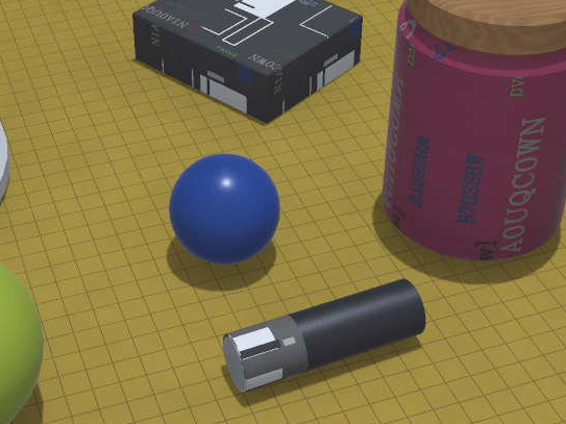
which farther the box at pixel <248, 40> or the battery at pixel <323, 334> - the box
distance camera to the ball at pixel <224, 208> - 0.427 metres
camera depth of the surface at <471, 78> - 0.402 metres
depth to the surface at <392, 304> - 0.411 metres
